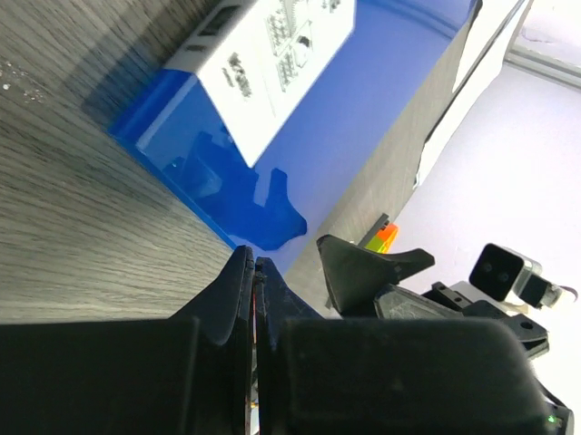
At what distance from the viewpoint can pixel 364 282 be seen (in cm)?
34.8

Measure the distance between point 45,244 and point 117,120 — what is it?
4.1cm

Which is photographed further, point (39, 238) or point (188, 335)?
point (39, 238)

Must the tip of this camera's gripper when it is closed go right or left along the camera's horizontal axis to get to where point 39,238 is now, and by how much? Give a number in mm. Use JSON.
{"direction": "left", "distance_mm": 56}

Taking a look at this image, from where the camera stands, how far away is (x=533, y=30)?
2.548 ft

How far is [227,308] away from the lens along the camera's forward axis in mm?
92

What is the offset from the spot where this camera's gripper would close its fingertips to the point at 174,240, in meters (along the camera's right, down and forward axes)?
(-0.035, -0.009, 0.014)

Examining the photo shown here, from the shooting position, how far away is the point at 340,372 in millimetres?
34

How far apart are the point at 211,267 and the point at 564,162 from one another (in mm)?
825

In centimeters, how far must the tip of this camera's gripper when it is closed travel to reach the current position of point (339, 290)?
20.6

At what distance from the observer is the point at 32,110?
8.4cm

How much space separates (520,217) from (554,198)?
71 millimetres

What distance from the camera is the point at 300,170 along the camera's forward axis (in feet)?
0.76

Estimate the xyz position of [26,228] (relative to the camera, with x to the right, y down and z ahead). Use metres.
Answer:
(-0.070, 0.003, 0.099)

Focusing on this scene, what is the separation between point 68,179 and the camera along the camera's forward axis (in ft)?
0.34

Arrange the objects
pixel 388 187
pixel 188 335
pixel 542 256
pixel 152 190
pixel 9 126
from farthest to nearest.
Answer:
pixel 542 256 → pixel 388 187 → pixel 152 190 → pixel 9 126 → pixel 188 335

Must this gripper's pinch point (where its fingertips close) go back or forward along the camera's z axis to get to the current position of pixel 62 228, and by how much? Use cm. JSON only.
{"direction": "back", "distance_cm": 4.0}

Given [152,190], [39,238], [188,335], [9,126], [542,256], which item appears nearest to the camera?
[188,335]

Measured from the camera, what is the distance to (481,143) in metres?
0.83

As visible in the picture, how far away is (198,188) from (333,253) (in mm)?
198

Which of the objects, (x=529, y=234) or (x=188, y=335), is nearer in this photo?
(x=188, y=335)

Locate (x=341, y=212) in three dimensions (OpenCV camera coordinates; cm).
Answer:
(4.8, -0.5, 38.1)

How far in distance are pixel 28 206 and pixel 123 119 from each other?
3.4 centimetres

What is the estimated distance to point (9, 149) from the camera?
0.09 metres

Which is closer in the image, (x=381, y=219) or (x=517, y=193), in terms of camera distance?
(x=381, y=219)

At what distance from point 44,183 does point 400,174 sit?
507mm

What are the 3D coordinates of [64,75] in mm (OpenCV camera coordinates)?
(-52, -33, 86)
